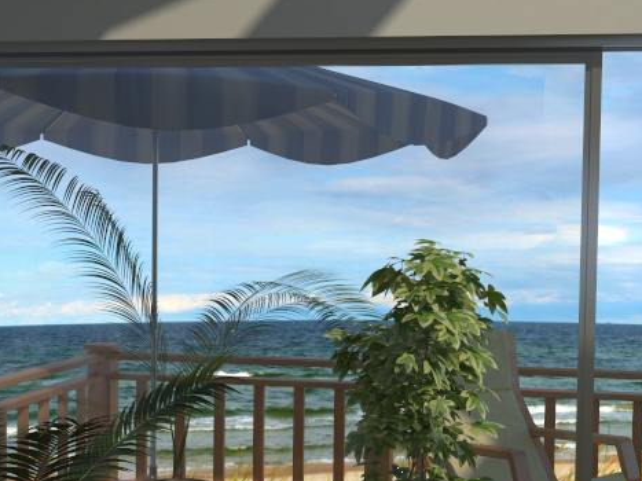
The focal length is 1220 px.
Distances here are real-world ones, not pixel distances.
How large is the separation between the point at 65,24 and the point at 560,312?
177cm

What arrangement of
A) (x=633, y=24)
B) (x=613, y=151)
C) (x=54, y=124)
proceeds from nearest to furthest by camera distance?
(x=633, y=24) < (x=54, y=124) < (x=613, y=151)

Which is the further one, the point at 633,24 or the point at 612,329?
the point at 612,329

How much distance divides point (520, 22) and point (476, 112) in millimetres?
306

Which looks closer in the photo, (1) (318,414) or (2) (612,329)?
(1) (318,414)

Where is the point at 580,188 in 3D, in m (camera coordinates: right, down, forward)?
(0.78, -0.15, 3.62)

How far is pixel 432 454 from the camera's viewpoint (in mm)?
3111

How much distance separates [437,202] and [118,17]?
3.73ft

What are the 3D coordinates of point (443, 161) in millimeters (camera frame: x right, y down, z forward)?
(373, -240, 3712)

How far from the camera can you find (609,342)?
32.6ft

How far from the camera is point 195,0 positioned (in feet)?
12.3

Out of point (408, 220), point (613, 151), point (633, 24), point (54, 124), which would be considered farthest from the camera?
point (613, 151)

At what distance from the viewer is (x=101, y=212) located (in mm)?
3959

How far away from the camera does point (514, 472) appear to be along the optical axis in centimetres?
368

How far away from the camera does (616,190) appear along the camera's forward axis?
32.5ft

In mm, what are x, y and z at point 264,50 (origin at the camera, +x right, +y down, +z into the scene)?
(-173, -589, 3808)

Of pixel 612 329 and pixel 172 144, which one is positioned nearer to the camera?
pixel 172 144

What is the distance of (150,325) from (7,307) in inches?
19.5

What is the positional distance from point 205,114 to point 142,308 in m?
0.65

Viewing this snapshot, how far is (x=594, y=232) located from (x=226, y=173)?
1.16 meters

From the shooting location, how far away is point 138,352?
3.94 meters

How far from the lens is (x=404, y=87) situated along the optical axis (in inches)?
147

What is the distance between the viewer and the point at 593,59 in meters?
3.59
